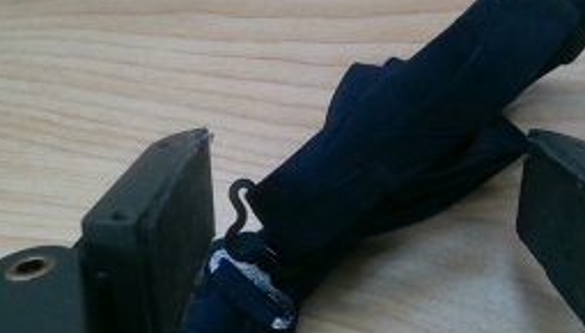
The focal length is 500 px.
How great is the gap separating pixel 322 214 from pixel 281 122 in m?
0.049

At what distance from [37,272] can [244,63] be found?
0.384ft

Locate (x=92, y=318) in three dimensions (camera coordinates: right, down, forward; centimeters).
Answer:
(-2.4, 1.8, 6.3)

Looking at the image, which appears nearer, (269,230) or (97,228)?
(97,228)

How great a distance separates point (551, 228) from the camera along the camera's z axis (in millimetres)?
83

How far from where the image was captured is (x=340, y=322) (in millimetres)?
119

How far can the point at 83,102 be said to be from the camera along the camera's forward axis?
0.617 feet

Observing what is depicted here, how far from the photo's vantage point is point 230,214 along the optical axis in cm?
14.3

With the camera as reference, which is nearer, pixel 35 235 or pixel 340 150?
pixel 340 150

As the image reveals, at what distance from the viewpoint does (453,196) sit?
120 millimetres

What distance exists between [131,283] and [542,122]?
4.23 inches

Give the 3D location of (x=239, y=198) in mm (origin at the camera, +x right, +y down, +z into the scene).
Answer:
(-14, 8, 133)

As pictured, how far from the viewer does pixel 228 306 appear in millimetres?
102

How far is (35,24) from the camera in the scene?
0.227m

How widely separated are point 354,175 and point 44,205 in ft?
0.362

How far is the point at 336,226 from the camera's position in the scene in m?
0.113

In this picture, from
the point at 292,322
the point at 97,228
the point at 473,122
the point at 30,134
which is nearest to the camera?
the point at 97,228
